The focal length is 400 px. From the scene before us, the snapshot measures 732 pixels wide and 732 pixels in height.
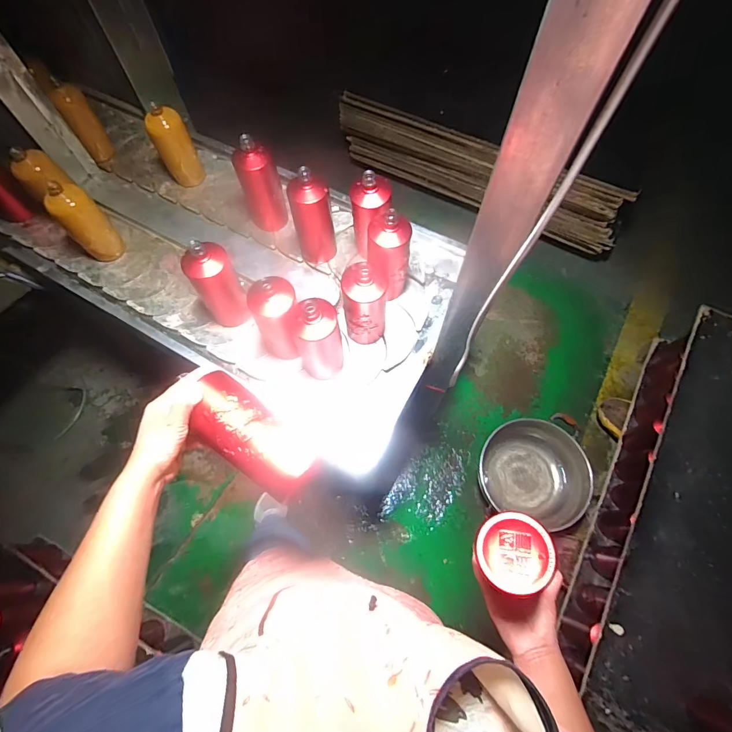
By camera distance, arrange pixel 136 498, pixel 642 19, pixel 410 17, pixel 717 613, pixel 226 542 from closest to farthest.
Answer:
pixel 642 19 → pixel 136 498 → pixel 717 613 → pixel 226 542 → pixel 410 17

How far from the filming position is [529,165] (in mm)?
344

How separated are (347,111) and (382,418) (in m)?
1.305

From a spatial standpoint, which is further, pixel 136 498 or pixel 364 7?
pixel 364 7

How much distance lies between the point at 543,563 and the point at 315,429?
3.236ft

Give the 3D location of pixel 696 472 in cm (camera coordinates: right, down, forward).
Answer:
(88.8, 28.5, 106.3)

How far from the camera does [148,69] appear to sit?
40.23 inches

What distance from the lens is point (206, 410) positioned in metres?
0.465

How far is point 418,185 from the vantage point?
179.5 centimetres

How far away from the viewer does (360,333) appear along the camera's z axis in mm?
798

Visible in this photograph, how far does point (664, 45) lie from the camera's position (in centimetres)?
120.8

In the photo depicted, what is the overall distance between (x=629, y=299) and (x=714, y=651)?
3.998 feet

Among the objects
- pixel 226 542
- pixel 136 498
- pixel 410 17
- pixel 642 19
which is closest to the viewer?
pixel 642 19

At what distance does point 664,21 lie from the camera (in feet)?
0.771

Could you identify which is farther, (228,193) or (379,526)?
(379,526)

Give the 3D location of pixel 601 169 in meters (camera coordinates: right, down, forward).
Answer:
(0.988, -0.823, 1.658)

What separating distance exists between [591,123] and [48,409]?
186.9 cm

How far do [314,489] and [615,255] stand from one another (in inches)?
60.81

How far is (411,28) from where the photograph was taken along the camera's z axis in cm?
146.3

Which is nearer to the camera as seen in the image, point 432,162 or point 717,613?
point 717,613

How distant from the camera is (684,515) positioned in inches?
39.97

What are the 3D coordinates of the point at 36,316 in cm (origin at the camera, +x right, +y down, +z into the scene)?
(-124.7, -18.7, 149.7)

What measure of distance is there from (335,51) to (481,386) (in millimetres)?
1479
